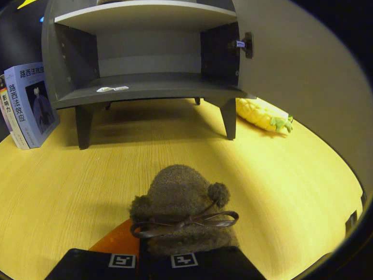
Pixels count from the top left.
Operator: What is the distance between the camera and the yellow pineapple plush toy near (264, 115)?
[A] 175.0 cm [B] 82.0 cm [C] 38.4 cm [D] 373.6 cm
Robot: C
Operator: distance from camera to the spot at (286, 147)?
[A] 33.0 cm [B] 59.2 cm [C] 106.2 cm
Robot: A
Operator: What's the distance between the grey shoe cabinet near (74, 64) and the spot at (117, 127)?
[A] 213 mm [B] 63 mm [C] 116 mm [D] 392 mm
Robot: A
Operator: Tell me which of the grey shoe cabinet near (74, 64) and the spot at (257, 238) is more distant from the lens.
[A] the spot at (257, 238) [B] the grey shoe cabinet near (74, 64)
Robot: B
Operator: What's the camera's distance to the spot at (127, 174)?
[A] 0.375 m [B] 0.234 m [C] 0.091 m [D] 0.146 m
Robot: B
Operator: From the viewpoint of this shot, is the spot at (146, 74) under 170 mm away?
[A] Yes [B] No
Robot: B
